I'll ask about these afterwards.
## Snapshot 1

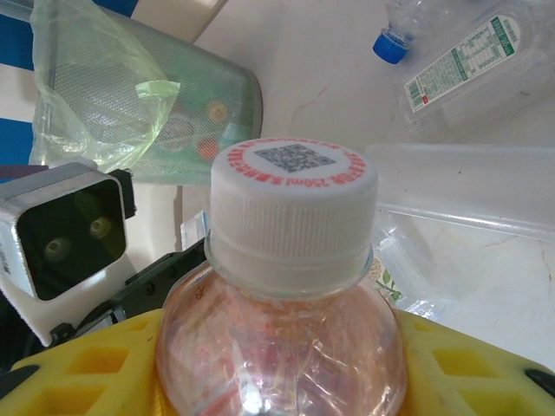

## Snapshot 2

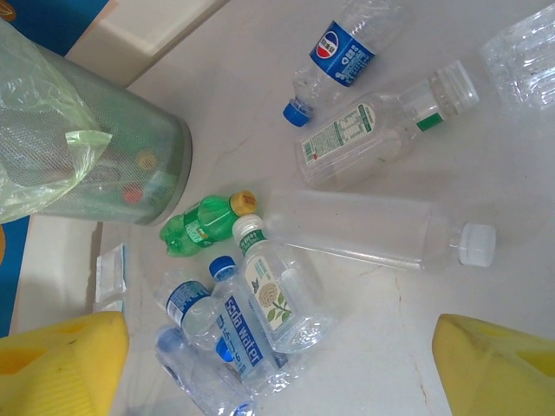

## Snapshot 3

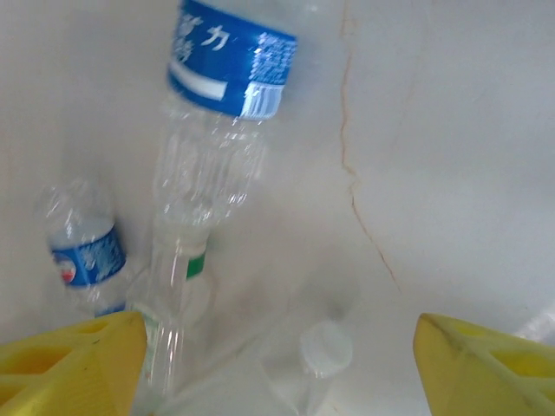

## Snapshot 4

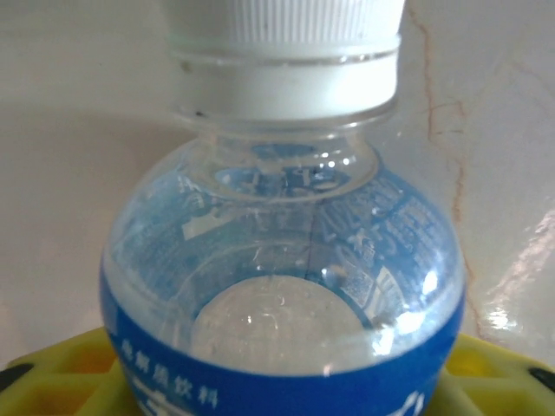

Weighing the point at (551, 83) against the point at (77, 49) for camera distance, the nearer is the point at (551, 83).
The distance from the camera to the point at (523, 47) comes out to 7 centimetres.
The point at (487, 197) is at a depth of 9 centimetres.
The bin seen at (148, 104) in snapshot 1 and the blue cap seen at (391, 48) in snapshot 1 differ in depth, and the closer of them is the blue cap.
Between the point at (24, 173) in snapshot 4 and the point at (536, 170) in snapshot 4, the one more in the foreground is the point at (536, 170) in snapshot 4.
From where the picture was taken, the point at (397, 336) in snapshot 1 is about 8 centimetres away.
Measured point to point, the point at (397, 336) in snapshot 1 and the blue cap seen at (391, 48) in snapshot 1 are 30 centimetres apart.
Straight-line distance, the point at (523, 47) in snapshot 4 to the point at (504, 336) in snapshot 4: 9 centimetres.
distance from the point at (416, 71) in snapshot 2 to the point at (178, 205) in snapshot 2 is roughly 41 centimetres
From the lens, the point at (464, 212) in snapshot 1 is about 23 centimetres away.
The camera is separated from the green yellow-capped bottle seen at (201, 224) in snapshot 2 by 42 centimetres.
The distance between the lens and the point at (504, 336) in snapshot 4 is 11 centimetres.
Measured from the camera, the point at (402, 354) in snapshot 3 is 22 centimetres away.
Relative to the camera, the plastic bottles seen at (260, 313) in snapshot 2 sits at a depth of 33 centimetres.
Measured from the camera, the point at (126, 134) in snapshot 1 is 40 centimetres away.
